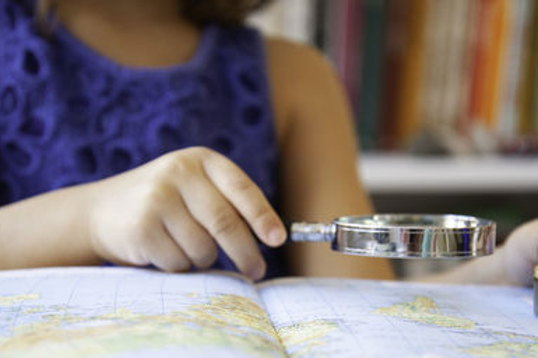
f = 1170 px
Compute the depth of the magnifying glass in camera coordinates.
479 mm
